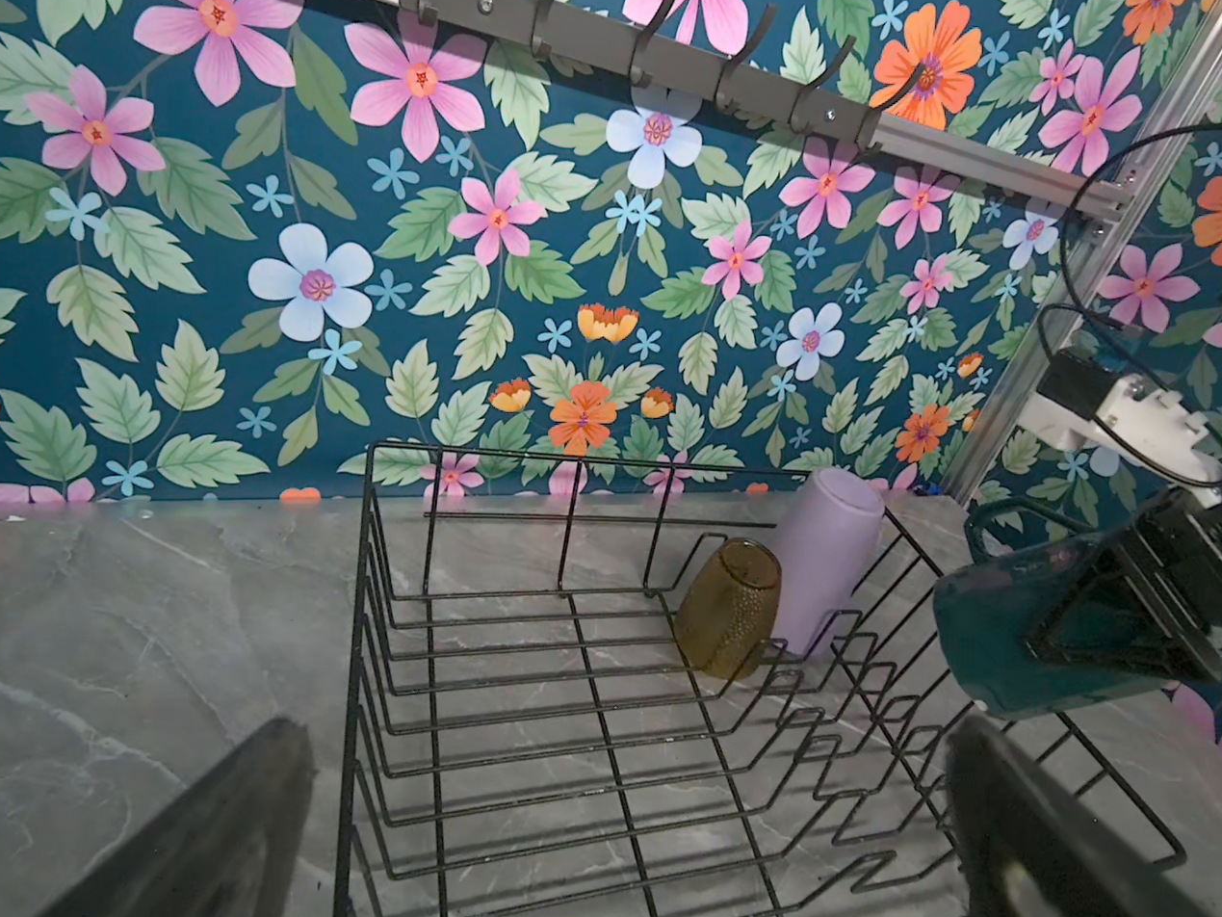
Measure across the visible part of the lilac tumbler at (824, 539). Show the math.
True size ≈ 14.4 cm
Edge pixels: (787, 650), (847, 471)
Apparent size = √((847 − 787)² + (650 − 471)²) = 189 px
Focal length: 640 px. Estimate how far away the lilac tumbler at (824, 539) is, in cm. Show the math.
Distance from the camera = focal length × true size / apparent size = 640 × 14.4 / 189 = 48.8 cm
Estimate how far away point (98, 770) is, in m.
0.354
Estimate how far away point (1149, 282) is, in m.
0.749
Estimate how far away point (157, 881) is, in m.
0.062
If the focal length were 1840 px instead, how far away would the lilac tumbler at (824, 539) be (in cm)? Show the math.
Distance from the camera = focal length × true size / apparent size = 1840 × 14.4 / 189 = 140.2 cm
